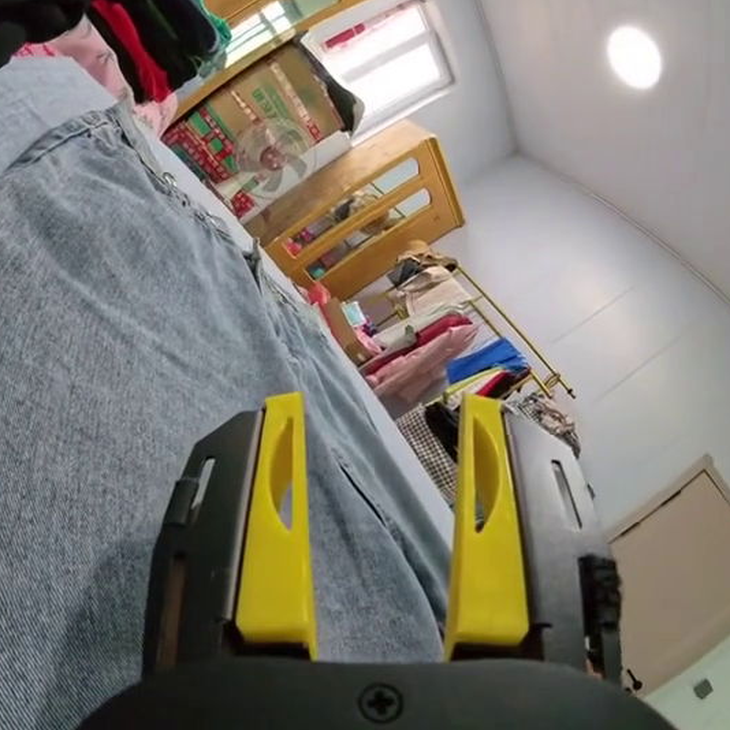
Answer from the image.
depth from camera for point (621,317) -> 2.51 meters
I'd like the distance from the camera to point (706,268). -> 2.33 meters
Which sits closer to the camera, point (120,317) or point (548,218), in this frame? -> point (120,317)
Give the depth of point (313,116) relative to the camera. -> 2.22 meters
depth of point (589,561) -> 0.07 meters
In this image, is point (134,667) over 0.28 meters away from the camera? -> no
